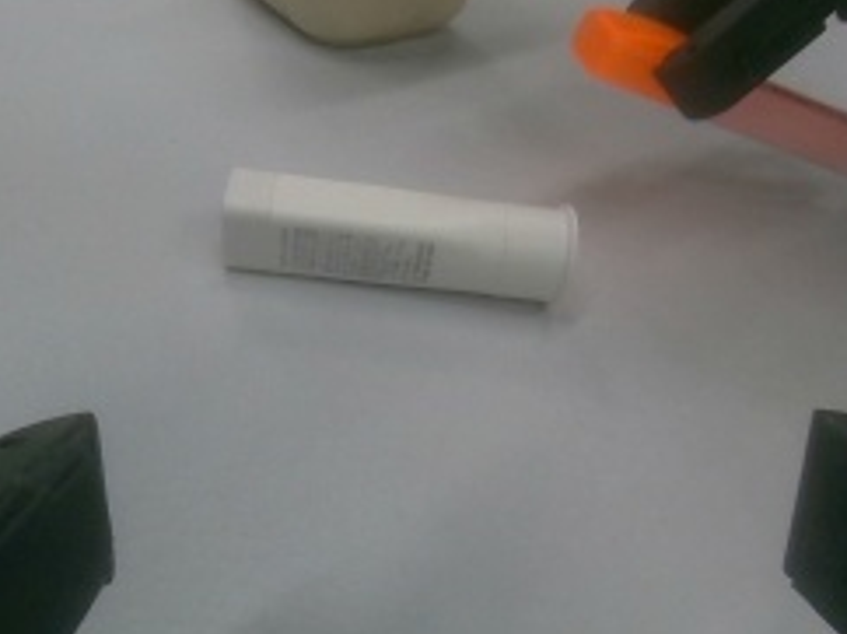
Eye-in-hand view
In this photo, the way the white tube located at (309, 229) must go, left or right, to reach the orange highlighter located at (624, 43) is right.
In this shot, the vertical image direction of the white tube located at (309, 229) with respect to the orange highlighter located at (624, 43) is down.
